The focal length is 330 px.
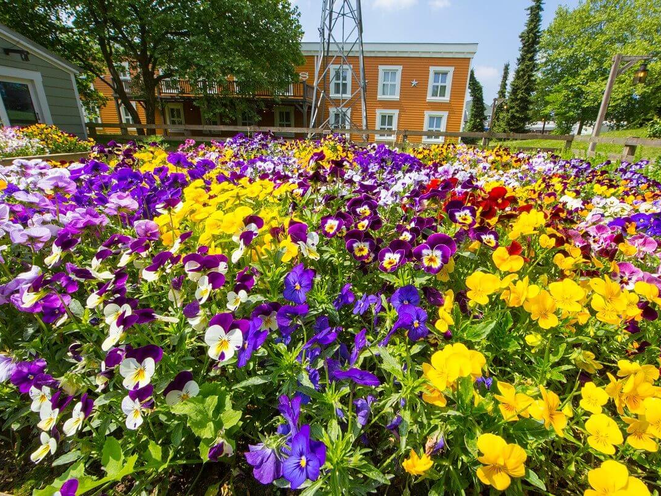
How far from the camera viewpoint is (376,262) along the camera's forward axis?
1593mm

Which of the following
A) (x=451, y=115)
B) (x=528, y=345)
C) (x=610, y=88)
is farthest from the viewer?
(x=451, y=115)

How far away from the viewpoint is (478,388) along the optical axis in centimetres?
113

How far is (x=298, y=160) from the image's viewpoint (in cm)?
420

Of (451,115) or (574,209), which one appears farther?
(451,115)

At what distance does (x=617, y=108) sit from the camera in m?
32.5

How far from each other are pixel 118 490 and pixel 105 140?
1576cm

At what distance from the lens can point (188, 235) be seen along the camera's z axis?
4.61 feet

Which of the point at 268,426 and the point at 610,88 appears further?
the point at 610,88

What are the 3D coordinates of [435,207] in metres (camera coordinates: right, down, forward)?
(0.64, -0.25, 1.97)

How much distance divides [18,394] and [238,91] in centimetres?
2093

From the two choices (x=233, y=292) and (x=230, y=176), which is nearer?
(x=233, y=292)

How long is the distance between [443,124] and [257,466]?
25.3 meters

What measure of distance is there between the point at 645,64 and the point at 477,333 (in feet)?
42.5

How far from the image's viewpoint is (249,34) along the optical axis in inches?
646

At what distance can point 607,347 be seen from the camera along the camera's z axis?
1.41 metres

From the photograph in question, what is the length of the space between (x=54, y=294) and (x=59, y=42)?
20.7 meters

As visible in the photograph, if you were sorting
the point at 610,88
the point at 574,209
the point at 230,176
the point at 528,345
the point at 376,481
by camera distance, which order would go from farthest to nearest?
the point at 610,88 > the point at 230,176 > the point at 574,209 > the point at 528,345 > the point at 376,481

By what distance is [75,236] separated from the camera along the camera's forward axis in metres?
1.60

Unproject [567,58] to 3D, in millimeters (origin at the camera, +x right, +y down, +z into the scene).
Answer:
(24601, -19626, 33491)

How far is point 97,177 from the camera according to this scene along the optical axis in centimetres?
245

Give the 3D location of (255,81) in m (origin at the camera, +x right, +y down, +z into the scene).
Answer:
(-3.77, -8.40, 16.54)

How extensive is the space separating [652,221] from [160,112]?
2472cm
